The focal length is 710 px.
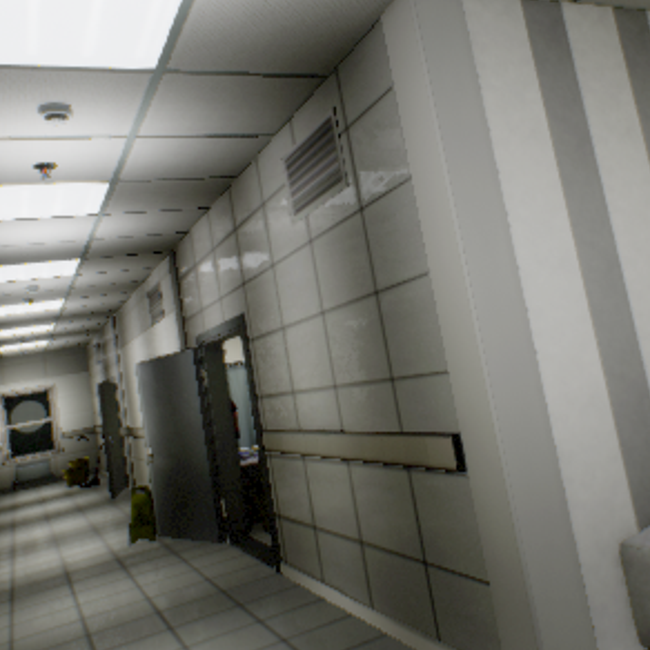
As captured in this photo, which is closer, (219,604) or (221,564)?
(219,604)

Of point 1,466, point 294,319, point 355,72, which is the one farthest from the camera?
point 1,466

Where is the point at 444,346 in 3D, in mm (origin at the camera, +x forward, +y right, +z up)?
(3372, 577, -87)

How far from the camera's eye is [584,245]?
3.44 metres

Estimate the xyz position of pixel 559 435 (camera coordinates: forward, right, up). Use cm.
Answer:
(324, 108, -49)

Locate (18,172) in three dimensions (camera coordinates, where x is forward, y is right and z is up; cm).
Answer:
(507, -209, 108)

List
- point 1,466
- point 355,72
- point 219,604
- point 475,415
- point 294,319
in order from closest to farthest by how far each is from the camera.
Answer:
1. point 475,415
2. point 355,72
3. point 294,319
4. point 219,604
5. point 1,466

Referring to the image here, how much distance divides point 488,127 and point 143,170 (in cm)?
305

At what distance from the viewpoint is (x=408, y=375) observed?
12.5ft

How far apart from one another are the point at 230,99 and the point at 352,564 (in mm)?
3068

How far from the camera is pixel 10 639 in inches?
237

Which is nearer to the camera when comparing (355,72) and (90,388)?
(355,72)

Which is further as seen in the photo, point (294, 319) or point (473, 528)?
point (294, 319)

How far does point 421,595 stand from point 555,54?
2.99 metres

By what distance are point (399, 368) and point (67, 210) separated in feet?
12.1

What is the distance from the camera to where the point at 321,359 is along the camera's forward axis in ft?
16.0

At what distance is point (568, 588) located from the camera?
3.12 m

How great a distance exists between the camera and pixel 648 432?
3442mm

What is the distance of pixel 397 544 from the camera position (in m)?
4.20

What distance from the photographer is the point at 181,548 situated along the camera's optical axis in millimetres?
8071

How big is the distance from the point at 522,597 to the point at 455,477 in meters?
0.62

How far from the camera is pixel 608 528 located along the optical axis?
3.28 meters

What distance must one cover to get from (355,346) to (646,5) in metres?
2.62
